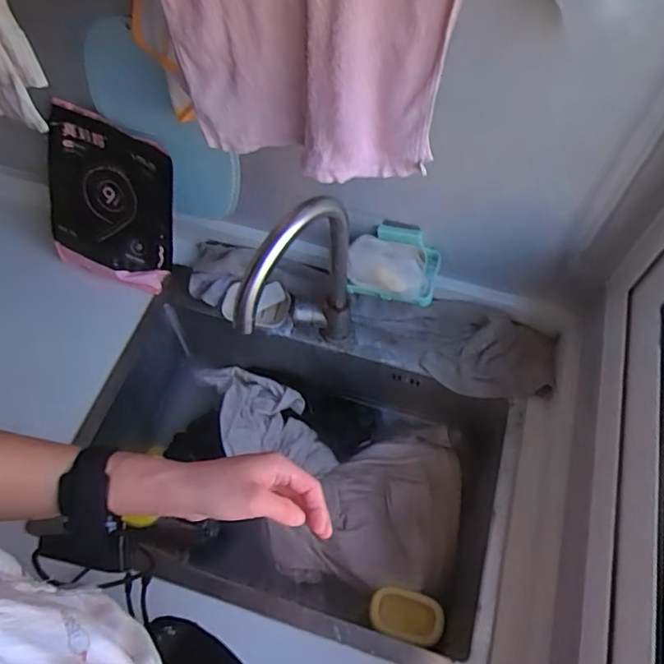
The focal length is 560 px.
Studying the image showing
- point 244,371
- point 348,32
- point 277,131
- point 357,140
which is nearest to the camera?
point 348,32

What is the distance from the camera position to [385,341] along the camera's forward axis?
867mm

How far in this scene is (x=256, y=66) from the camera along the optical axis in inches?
19.49

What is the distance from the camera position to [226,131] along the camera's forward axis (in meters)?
0.562

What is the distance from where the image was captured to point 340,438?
0.941m

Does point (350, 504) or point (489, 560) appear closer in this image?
point (489, 560)

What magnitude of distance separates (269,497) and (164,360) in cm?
53.2

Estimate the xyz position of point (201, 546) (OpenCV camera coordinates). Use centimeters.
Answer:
(-19.9, 32.8, 85.5)

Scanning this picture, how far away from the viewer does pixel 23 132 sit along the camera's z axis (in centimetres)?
90.7

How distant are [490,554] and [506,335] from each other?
308 millimetres

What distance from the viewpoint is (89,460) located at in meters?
0.442

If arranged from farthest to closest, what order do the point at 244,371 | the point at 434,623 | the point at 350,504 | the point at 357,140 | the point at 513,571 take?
the point at 244,371 > the point at 350,504 > the point at 434,623 > the point at 513,571 > the point at 357,140

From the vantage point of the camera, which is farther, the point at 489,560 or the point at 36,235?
the point at 36,235

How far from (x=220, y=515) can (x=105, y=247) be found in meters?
0.565

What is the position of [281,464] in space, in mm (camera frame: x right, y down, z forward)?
(-41, 109, 458)

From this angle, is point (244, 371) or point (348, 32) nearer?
point (348, 32)

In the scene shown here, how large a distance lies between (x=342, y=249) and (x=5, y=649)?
510 mm

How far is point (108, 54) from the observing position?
2.190ft

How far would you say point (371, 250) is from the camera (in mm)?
767

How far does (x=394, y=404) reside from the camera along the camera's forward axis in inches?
38.06

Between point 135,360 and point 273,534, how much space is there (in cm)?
34.0

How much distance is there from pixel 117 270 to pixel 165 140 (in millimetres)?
218

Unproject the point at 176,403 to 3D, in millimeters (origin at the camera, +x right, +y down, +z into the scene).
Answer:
(-263, 121, 946)
